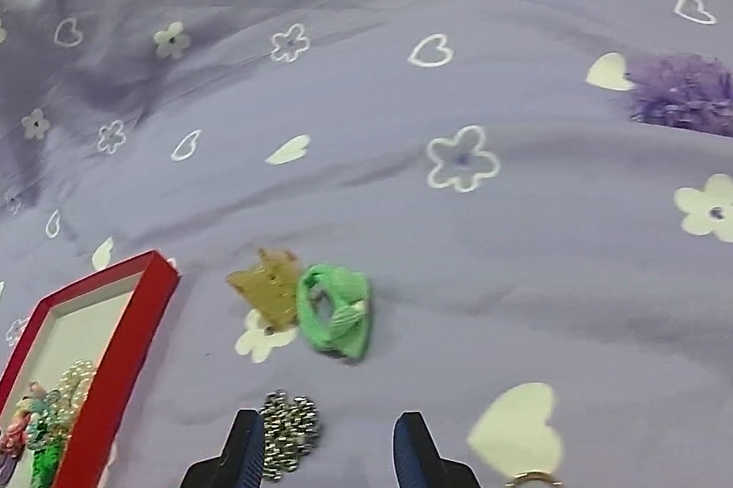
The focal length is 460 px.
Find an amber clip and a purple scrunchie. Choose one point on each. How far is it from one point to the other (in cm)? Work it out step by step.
Amber clip: pixel (267, 288), depth ~ 24.0 cm
Purple scrunchie: pixel (685, 94), depth ~ 17.0 cm
Offset in the image plane ~ 24.8 cm
Depth offset = 24.0 - 17.0 = 7.0 cm
Straight-line distance = sqrt(offset in the image plane**2 + depth offset**2) = sqrt(24.8**2 + 7.0**2) = 25.8 cm
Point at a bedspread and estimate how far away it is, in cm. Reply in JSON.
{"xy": [387, 128], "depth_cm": 29.6}
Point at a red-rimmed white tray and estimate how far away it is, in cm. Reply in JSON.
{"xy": [133, 330], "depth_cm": 29.6}
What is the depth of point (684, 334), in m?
0.140
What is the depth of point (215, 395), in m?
0.248
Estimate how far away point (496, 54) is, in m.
0.290
